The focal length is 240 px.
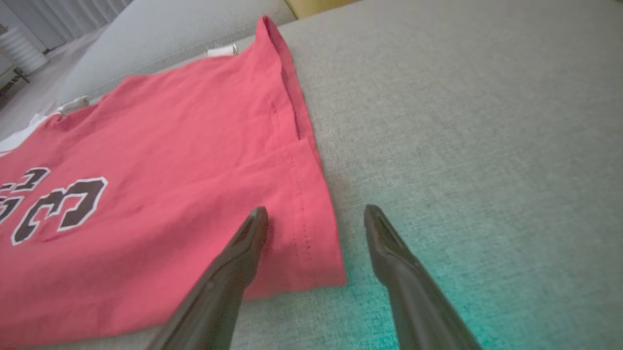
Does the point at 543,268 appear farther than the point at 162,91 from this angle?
No

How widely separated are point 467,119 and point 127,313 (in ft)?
0.676

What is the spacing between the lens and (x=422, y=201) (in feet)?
0.378

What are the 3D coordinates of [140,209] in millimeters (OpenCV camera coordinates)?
(-103, 9, 143)

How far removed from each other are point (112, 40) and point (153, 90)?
0.487m

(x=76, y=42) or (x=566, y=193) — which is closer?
(x=566, y=193)

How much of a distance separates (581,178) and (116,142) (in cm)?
30.1

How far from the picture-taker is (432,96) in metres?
0.152

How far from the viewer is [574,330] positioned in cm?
8.1

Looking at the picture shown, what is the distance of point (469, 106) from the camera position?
0.142 m

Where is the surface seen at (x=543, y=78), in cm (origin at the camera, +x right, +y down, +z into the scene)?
(14.6, -7.3, 14.4)

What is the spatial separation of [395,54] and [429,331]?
0.650 ft

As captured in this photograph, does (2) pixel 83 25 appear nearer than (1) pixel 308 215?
No

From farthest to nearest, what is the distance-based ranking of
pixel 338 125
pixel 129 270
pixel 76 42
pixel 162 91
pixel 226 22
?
1. pixel 76 42
2. pixel 226 22
3. pixel 162 91
4. pixel 338 125
5. pixel 129 270

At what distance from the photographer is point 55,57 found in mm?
2381

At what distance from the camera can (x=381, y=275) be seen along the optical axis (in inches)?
3.30

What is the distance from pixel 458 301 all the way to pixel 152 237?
0.470 feet

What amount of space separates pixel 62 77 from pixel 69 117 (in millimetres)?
2551

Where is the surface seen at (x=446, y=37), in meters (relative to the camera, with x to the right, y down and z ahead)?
(0.108, -0.127, 0.189)

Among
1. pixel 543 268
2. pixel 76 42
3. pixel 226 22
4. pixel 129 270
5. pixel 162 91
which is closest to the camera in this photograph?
pixel 543 268

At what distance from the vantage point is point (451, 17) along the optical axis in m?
0.209

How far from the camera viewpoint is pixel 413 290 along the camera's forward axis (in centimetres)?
6.8

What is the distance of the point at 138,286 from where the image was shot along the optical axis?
4.63 inches
